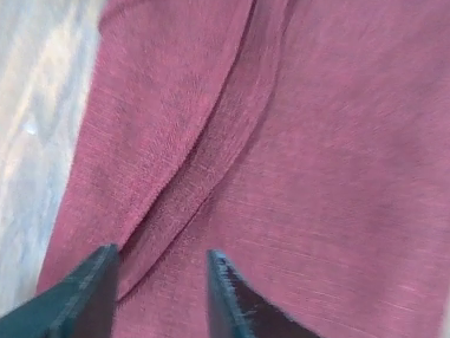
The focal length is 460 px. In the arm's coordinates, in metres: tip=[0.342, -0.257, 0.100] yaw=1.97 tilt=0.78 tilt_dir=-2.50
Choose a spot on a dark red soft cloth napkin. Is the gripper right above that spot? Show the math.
Dark red soft cloth napkin: at (300, 77)
Spot straight below the gripper: (202, 221)
Error right in the image ≈ 0.044 m
Error up in the image ≈ 0.066 m
Image right, in the arm's axes = (cos(yaw), sin(yaw)) = (cos(1.97), sin(1.97)) = (-0.389, 0.921)
Image up, in the arm's axes = (-sin(yaw), cos(yaw)) = (-0.921, -0.389)
Move = error right × image right + error up × image up = 0.044 × (-0.389, 0.921) + 0.066 × (-0.921, -0.389) = (-0.078, 0.015) m
New position = tip + move = (0.342, -0.257) + (-0.078, 0.015) = (0.264, -0.242) m
Length of the move = √((-0.078)² + 0.015²) = 0.079 m
Lined up (within 0.02 m)? 0.079 ≥ 0.02, so no
